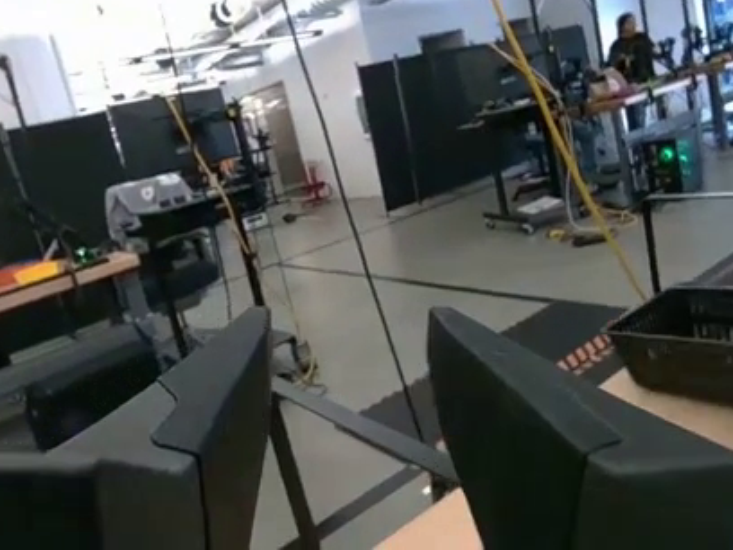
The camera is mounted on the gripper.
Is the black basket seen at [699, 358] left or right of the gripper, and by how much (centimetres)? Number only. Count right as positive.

28.0

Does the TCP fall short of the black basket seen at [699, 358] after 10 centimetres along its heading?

yes

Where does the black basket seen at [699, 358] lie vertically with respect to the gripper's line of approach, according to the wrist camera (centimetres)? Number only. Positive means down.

17.2

